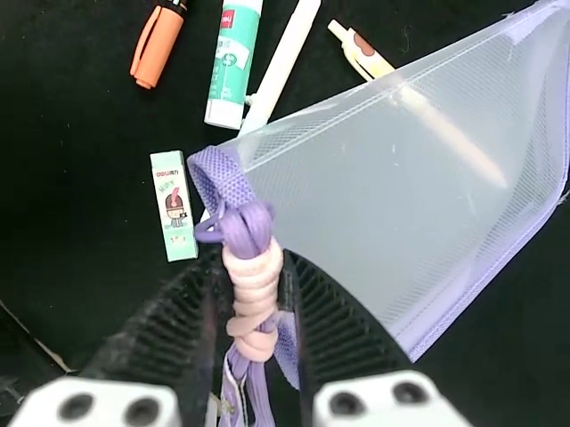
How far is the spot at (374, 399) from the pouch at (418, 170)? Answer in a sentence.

The vector from the spot at (374, 399) to the pouch at (418, 170) has a length of 17.4 cm.

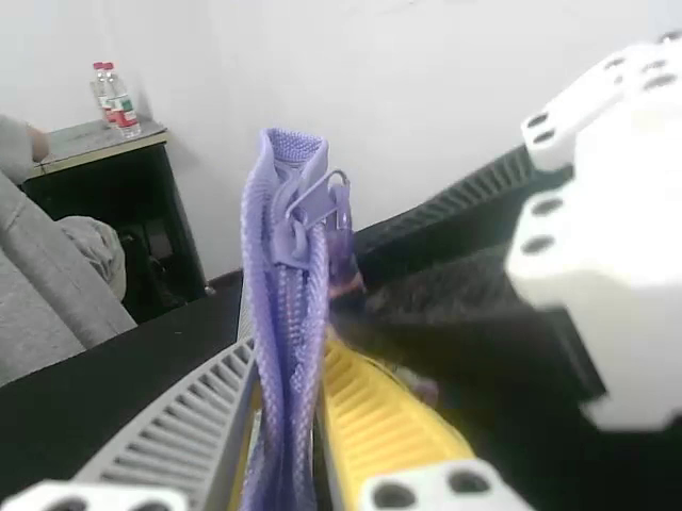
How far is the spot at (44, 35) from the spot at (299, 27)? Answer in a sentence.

The vector from the spot at (44, 35) to the spot at (299, 27) has a length of 80.2 cm.

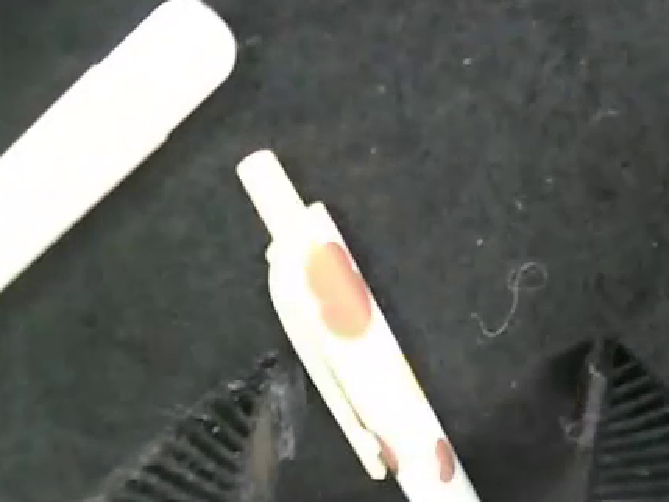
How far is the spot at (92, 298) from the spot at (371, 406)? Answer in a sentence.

The vector from the spot at (92, 298) to the spot at (371, 406) has a length of 5.0 cm.

